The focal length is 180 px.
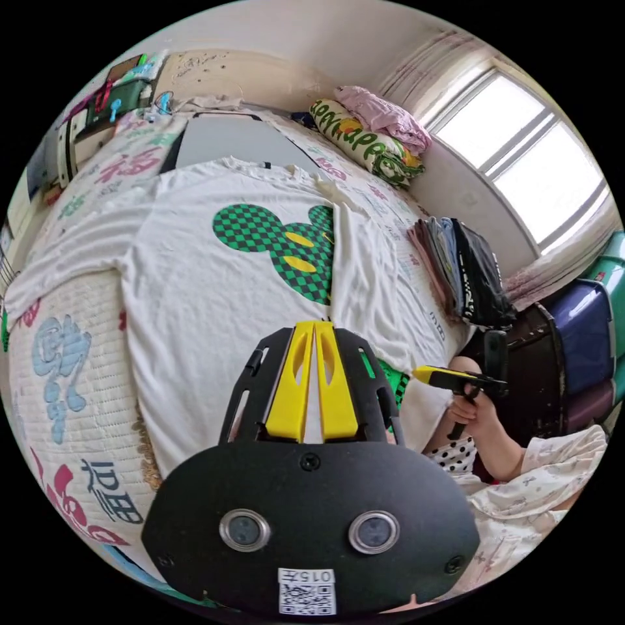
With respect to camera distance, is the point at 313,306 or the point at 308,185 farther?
the point at 308,185

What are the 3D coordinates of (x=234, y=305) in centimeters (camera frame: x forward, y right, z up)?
(30.1, -13.7, 2.3)

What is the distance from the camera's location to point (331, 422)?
0.209ft

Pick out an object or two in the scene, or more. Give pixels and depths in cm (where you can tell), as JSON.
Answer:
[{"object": "white long sleeve shirt", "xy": [215, 286], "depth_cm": 29.8}, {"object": "patterned bed cover", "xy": [65, 365]}]

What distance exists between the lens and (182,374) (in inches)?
8.83

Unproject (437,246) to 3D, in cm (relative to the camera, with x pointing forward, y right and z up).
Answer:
(76.7, 62.6, 36.8)

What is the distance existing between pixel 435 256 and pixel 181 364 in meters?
1.041

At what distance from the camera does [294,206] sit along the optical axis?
0.483m

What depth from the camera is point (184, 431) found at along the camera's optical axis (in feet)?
0.638

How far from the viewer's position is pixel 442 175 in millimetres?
1260

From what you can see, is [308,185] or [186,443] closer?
[186,443]

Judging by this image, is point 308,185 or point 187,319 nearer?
point 187,319

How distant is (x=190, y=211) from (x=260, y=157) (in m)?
0.463

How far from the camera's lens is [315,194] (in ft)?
1.818

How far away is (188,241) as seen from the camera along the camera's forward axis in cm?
30.2

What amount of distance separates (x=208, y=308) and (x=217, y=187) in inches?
14.65

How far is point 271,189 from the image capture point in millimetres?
469

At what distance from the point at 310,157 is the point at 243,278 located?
3.021 feet
